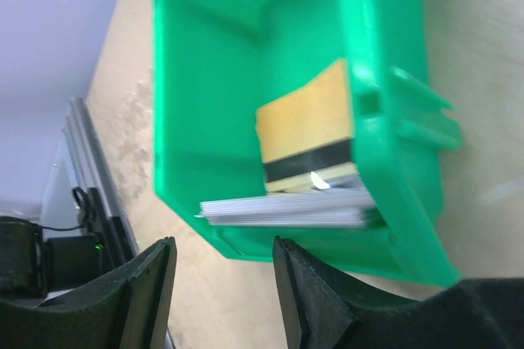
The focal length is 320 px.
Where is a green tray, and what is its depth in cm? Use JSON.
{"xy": [245, 44], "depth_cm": 21.0}
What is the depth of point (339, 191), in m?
0.116
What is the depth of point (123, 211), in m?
0.392
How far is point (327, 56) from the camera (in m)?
0.184
